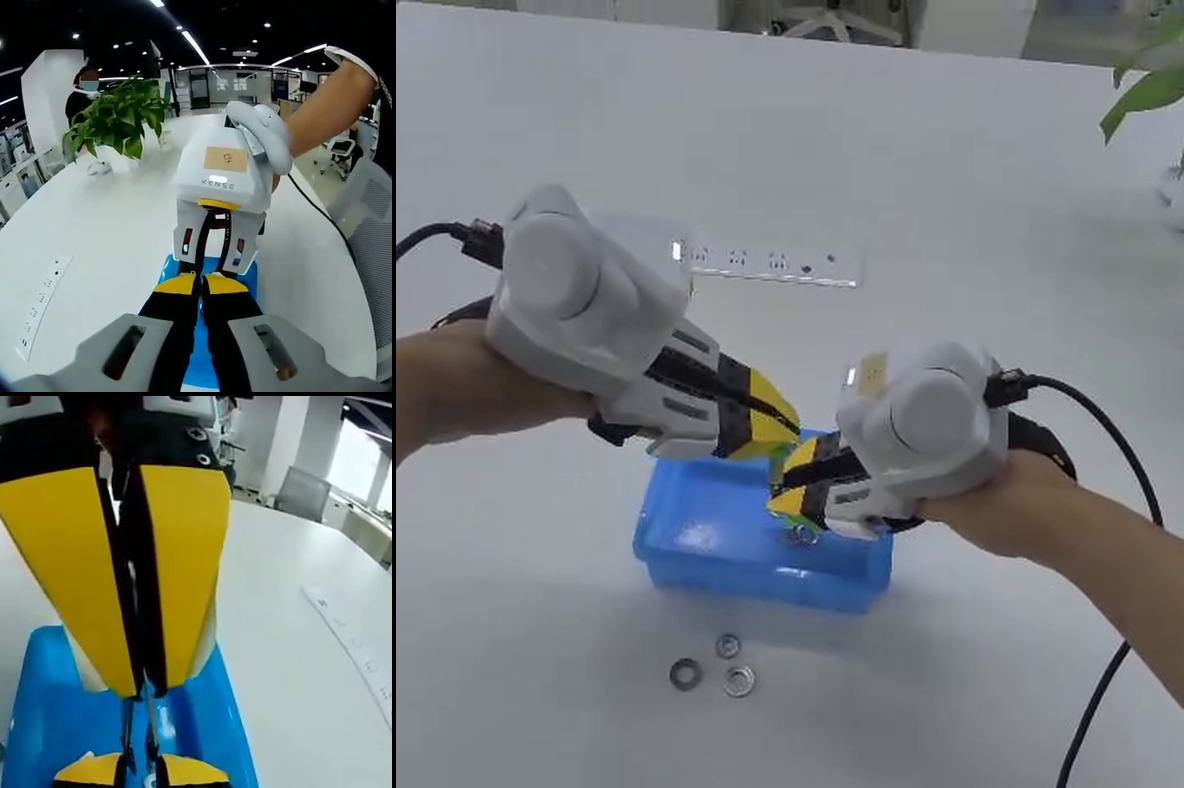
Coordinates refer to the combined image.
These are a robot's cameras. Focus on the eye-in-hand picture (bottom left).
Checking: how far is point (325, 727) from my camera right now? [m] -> approximately 0.20 meters
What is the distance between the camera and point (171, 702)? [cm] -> approximately 18 centimeters
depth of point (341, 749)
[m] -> approximately 0.19 meters
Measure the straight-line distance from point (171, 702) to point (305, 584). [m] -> approximately 0.33 meters
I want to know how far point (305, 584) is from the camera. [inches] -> approximately 17 inches
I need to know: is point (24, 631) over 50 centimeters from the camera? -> no
